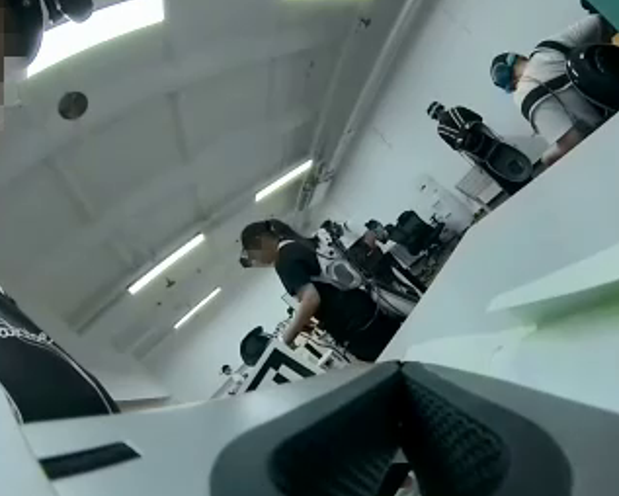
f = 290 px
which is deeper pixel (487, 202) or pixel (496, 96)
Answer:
pixel (487, 202)
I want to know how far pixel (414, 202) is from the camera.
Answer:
about 522 centimeters
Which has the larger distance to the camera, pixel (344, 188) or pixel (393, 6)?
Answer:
pixel (344, 188)
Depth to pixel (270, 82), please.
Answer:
about 405 centimeters
